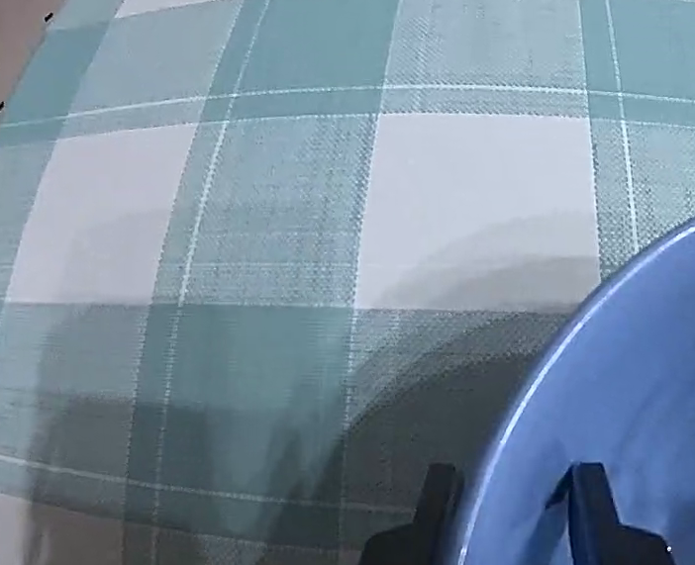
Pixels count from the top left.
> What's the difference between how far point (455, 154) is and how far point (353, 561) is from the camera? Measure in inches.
1.8 in
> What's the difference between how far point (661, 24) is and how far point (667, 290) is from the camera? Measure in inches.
4.5 in
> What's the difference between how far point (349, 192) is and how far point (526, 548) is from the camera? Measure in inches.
4.3 in
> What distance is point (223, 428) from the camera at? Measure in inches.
7.2 in
